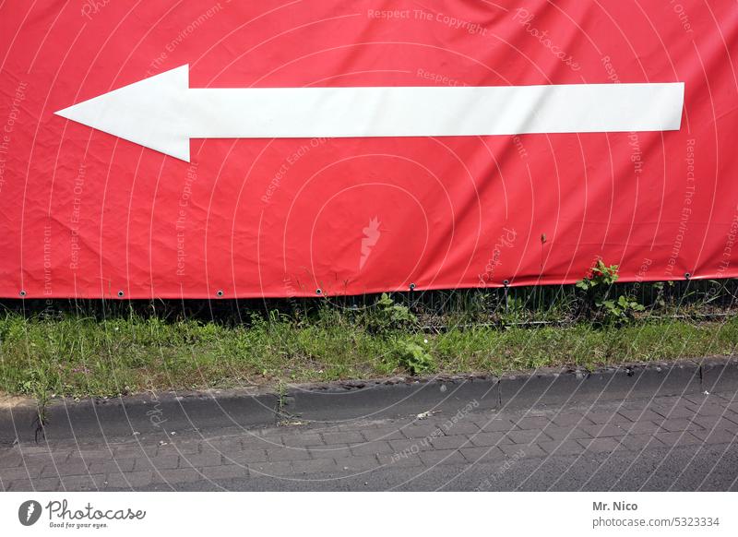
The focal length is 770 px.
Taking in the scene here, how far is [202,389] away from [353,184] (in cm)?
172

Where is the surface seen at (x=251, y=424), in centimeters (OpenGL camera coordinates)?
(-71, -95, -465)

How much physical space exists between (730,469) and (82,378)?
3735 millimetres

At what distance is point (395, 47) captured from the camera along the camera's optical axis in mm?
5207

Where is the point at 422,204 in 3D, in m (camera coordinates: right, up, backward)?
(0.38, 0.45, -5.39)

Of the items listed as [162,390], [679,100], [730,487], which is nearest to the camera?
[730,487]

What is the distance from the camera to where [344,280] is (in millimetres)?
5398

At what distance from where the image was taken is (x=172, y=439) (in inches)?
175

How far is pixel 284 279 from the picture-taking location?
5.36 m

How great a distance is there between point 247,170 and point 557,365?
2.50m

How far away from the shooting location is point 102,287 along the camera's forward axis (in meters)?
5.25

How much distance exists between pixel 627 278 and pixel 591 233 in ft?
1.48

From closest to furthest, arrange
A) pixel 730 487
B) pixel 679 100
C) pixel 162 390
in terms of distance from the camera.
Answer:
1. pixel 730 487
2. pixel 162 390
3. pixel 679 100

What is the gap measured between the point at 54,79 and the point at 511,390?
3.62 meters

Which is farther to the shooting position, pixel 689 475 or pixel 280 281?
pixel 280 281

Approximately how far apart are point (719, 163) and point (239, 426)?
153 inches

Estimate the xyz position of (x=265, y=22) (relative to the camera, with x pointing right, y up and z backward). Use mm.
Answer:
(-690, 1634, -5094)

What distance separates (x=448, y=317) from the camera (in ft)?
18.4

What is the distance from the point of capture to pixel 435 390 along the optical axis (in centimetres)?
495

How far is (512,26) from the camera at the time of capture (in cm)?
529

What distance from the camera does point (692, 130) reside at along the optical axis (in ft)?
18.3

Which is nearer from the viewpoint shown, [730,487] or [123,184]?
[730,487]

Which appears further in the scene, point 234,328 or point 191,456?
point 234,328
